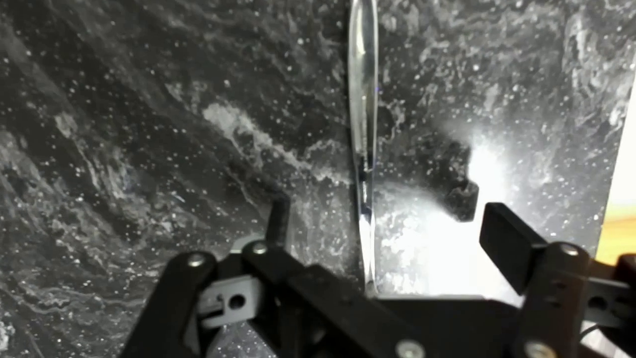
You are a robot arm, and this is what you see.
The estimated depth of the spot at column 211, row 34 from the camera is 13.3 cm.
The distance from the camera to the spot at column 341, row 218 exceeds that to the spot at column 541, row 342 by 9.2 cm.
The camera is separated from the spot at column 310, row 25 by 13.5 cm.
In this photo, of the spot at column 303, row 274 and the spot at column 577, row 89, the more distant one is the spot at column 577, row 89.
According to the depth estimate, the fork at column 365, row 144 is 15.0 cm from the camera.
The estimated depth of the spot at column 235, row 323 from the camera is 17.7 cm.
